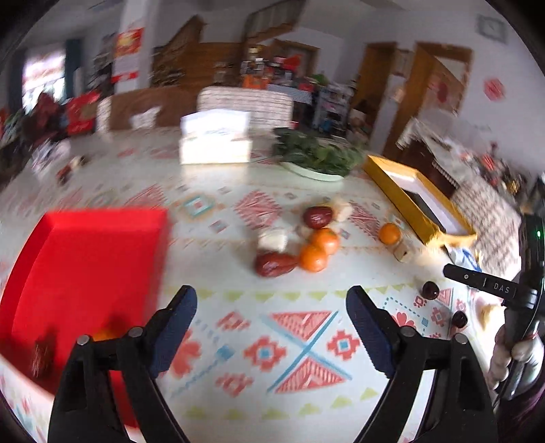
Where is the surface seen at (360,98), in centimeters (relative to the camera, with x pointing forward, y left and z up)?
(303.2, -161.9, 239.5)

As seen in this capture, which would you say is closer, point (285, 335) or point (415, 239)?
point (285, 335)

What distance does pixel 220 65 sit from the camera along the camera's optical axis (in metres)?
2.781

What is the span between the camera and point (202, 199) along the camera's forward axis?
31.4 cm

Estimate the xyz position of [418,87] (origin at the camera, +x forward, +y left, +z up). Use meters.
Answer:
(1.754, -1.933, 1.873)

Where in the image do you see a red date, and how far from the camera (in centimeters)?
(274, 264), 21.1 centimeters

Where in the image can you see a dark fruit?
(42, 351)

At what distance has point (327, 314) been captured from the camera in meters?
0.204

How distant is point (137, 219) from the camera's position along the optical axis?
22.8 centimetres

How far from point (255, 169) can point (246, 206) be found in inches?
5.15

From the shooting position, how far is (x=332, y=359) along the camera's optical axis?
6.55 inches

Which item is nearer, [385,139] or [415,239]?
[415,239]

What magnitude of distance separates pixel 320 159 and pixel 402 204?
20.4 centimetres

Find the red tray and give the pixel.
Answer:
(85, 265)

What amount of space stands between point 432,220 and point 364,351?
1.226 ft

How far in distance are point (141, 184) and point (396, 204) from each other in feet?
1.712

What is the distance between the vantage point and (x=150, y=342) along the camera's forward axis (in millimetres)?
61

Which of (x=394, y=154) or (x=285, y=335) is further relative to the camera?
(x=394, y=154)

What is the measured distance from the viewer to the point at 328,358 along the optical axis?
0.547 ft

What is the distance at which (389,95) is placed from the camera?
86.19 inches
